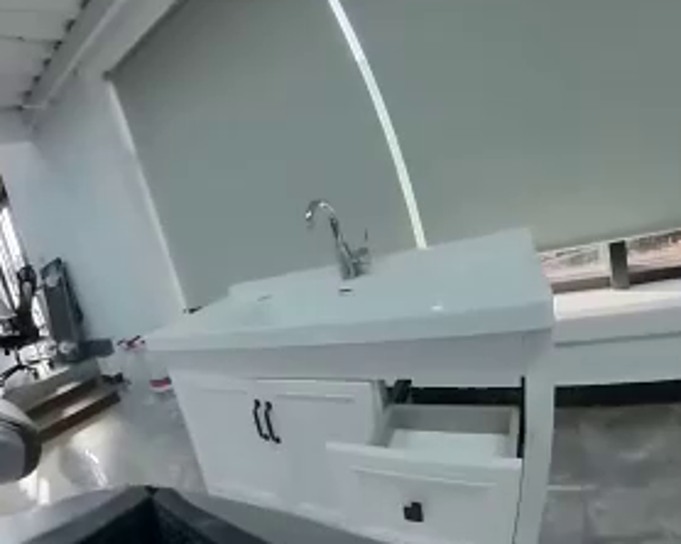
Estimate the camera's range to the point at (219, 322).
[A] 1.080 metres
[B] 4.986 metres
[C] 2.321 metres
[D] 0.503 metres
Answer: [A]
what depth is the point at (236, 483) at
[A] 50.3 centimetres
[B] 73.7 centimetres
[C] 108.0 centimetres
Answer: [C]
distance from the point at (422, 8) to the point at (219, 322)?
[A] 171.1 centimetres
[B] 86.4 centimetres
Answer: [A]
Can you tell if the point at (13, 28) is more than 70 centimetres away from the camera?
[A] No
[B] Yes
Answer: [B]
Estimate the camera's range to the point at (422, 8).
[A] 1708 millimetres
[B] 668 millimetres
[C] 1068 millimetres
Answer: [A]
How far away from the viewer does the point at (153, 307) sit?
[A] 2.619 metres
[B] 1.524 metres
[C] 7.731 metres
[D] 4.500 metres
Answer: [A]
